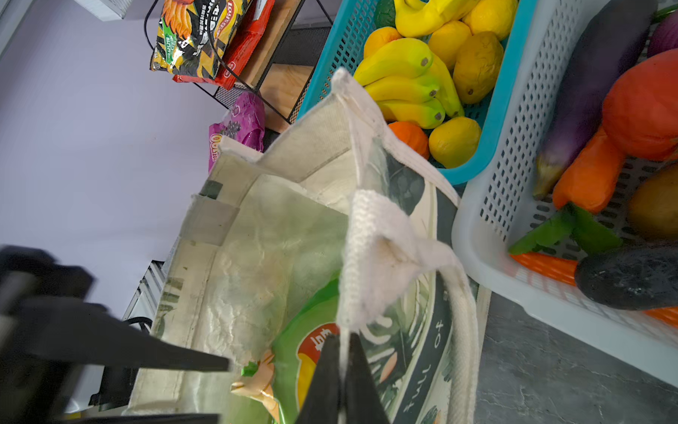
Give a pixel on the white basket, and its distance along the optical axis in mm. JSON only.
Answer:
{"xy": [502, 183], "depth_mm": 231}

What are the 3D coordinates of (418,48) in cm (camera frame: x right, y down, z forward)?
(8.2, -15.9, 25.6)

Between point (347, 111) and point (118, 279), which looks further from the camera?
point (118, 279)

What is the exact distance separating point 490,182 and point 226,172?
0.714 ft

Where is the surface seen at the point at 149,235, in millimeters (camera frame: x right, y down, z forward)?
(-516, 59, 686)

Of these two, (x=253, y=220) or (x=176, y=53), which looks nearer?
(x=253, y=220)

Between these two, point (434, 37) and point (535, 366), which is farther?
point (434, 37)

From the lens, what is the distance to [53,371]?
0.361 ft

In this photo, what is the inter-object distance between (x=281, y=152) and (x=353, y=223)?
9.0 centimetres

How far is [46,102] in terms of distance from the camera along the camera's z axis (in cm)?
47.1

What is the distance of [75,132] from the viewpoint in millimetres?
513

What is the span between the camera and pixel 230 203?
0.688 ft

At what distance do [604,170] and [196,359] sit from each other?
333 mm

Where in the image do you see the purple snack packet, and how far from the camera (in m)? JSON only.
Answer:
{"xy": [237, 124], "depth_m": 0.538}

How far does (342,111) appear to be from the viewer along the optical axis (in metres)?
0.113

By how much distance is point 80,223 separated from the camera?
1.899 feet

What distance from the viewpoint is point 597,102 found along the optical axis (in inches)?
9.03

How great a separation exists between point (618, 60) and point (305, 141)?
0.981ft

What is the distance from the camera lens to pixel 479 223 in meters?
0.218

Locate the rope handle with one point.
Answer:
[462, 338]
